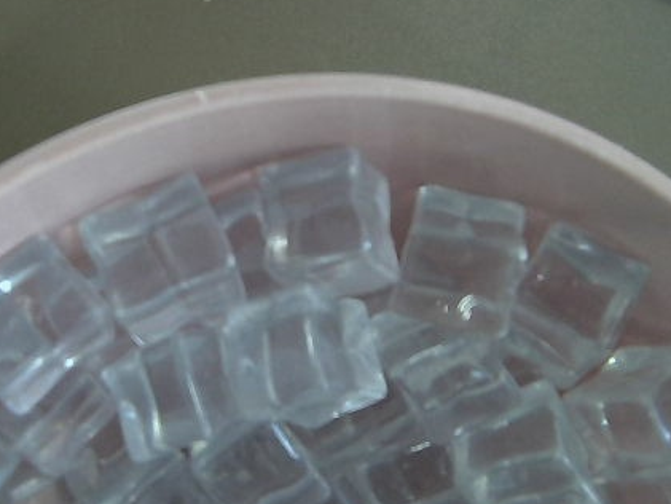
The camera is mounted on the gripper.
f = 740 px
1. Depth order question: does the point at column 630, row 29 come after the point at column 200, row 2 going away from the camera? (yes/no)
Yes
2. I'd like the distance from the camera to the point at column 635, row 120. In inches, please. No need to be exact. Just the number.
10
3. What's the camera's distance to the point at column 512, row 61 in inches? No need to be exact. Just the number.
9
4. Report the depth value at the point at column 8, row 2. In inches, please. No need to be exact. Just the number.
7
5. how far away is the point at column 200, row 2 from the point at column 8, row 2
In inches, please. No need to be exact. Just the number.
2
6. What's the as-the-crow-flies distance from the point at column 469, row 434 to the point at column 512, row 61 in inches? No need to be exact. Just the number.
5
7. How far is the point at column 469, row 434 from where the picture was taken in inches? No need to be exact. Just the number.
6
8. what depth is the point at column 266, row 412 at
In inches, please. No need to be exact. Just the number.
6
